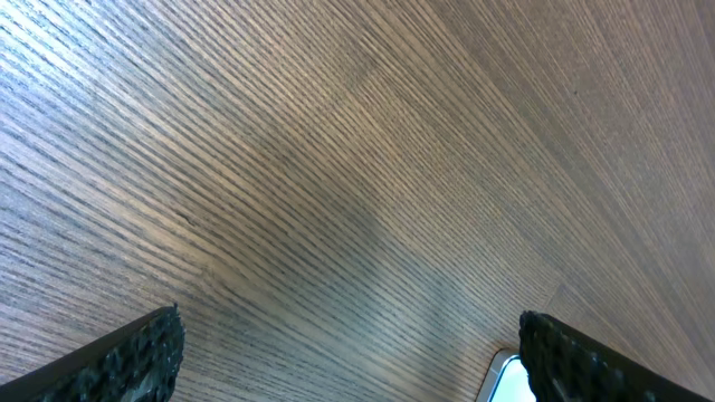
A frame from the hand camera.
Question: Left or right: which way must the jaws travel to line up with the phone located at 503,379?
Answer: Right.

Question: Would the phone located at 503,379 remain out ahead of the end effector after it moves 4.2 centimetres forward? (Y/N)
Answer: Y.

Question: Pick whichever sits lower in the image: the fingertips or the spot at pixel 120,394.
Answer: The spot at pixel 120,394.

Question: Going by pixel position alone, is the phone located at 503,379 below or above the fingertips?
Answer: Below.

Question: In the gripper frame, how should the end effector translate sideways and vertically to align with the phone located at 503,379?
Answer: Right 7.6 centimetres, down 9.3 centimetres.

